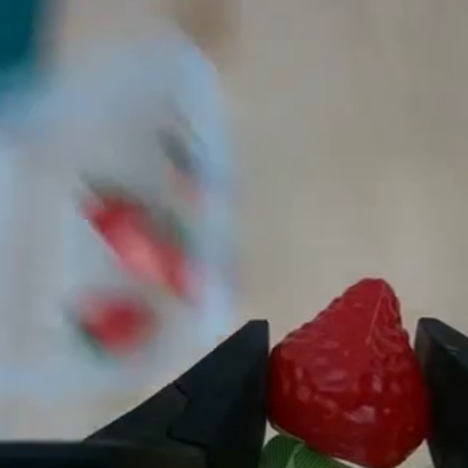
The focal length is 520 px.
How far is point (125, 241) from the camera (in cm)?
29.5
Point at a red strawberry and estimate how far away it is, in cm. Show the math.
Location: (348, 393)
Edge pixels: (319, 315), (369, 467)
Size in pixels = √((369 - 319)² + (467 - 315)²) = 160 px
True size ≈ 3.0 cm
Distance from the camera = focal length · true size / size in pixels = 520 · 3.0 / 160 = 9.8 cm
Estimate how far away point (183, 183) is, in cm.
32.4
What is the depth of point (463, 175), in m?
0.274
